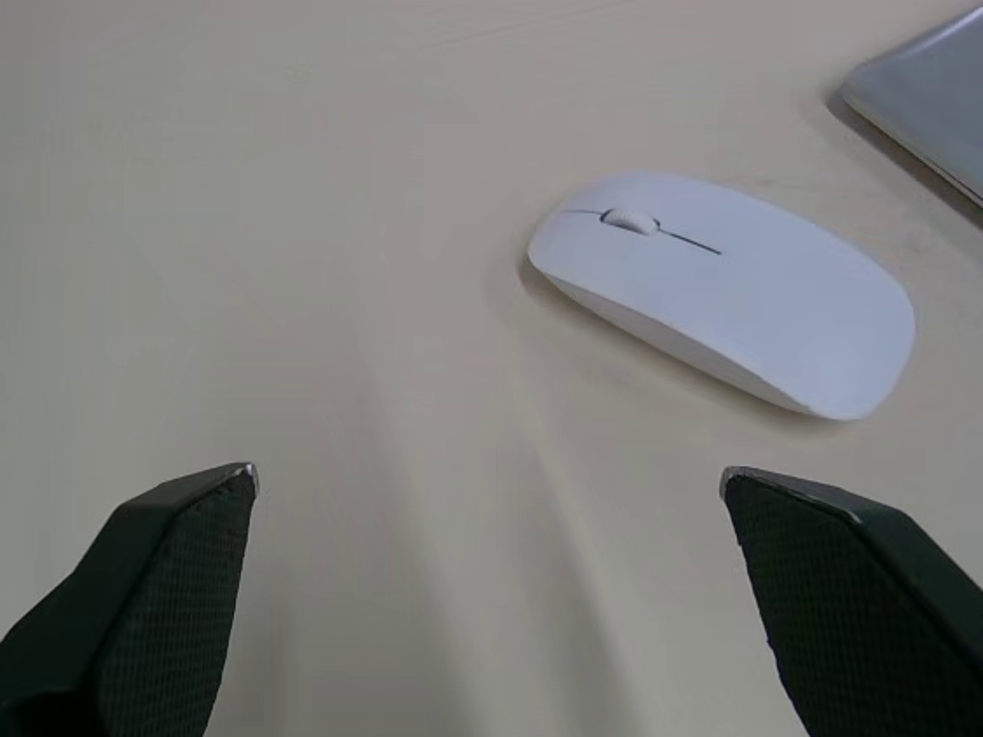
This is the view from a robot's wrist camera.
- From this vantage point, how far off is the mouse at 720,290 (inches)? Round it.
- ~8in
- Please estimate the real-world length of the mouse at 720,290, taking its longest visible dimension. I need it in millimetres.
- ~113mm
